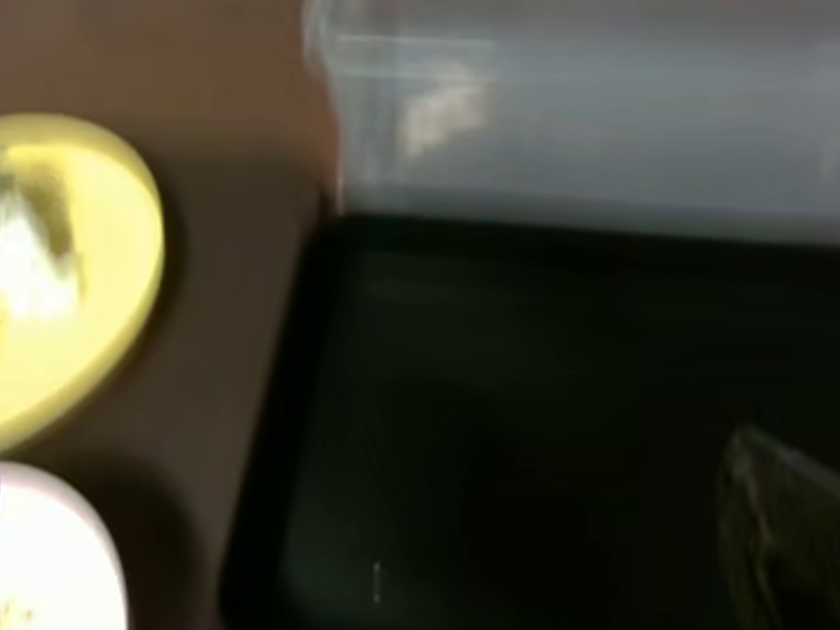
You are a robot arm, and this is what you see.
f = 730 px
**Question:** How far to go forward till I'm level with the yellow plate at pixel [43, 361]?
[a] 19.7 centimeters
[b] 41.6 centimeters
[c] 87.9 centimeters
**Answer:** a

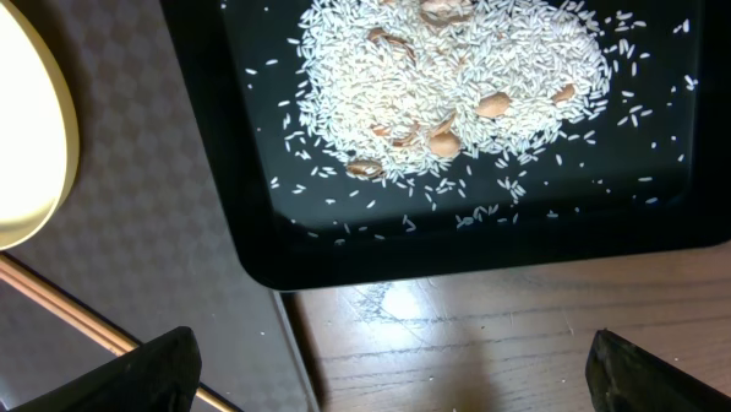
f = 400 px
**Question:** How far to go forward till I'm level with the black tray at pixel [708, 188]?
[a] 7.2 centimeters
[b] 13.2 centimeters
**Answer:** b

